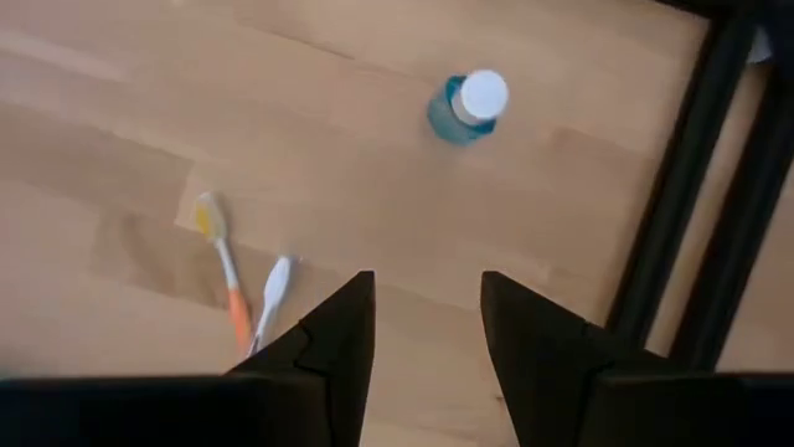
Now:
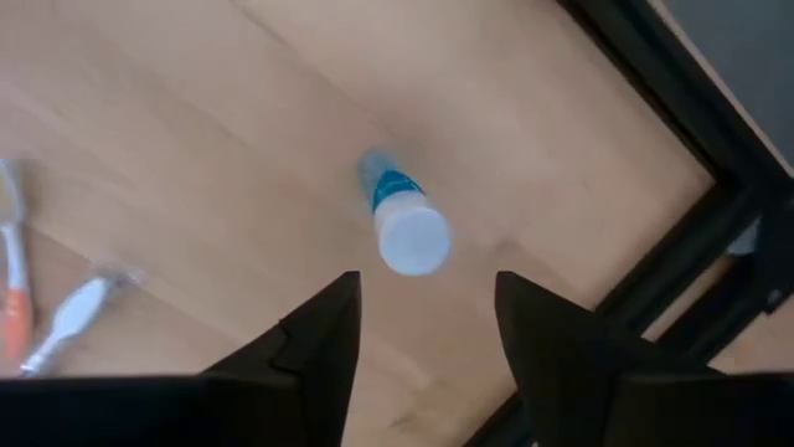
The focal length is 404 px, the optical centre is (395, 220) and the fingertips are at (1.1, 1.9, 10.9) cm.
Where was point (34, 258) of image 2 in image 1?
[238, 263]
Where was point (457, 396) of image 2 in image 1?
[578, 280]
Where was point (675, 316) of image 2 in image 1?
[740, 137]
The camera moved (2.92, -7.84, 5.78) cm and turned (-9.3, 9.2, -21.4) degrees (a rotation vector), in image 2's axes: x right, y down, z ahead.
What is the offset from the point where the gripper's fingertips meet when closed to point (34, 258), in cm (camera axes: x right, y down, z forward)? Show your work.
Match in image 1: (238, 263)
Lens distortion: small
Corrected for the turn = (238, 263) rotated by (9.3, -9.2, 21.4) degrees = (165, 121)
Shift in y = 121 - 258 = -137 px
Pixels from centre = 121 - 220 = -99 px
Depth = (focal length * move down - pixels from centre * move ahead) / shift = (404 * (-7.84) - (-99) * 5.78) / (-137) = (-3167.36 - (-572.22)) / (-137) = -2595.14 / (-137) = 18.9 cm
Right of the camera: about -17.1 cm
Down from the camera: about 1.9 cm
From the fingertips = (right, down, depth) - fingertips = (-17.1, 1.9, 18.9) - (1.1, 1.9, 10.9) = (-18.2, 0.0, 8.0) cm
Is that point where the fingertips would close? no
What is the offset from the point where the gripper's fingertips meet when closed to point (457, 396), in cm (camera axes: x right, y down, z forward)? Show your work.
Match in image 1: (578, 280)
Lens distortion: small
Corrected for the turn = (578, 280) rotated by (9.3, -9.2, 21.4) degrees = (483, 260)
Shift in y = 260 - 396 = -136 px
Pixels from centre = 260 - 220 = 40 px
Depth = (focal length * move down - pixels from centre * move ahead) / shift = (404 * (-7.84) - 40 * 5.78) / (-136) = (-3167.36 - 231.2) / (-136) = -3398.56 / (-136) = 25.0 cm
Right of the camera = (x - centre x) * depth / focal length = (457 - 395) * 25.0 / 404 = 3.8 cm
Down from the camera = (y - centre y) * depth / focal length = (396 - 220) * 25.0 / 404 = 10.9 cm
From the fingertips = (right, down, depth) - fingertips = (3.8, 10.9, 25.0) - (1.1, 1.9, 10.9) = (2.7, 9.0, 14.1) cm
Is that point where the fingertips would close? no
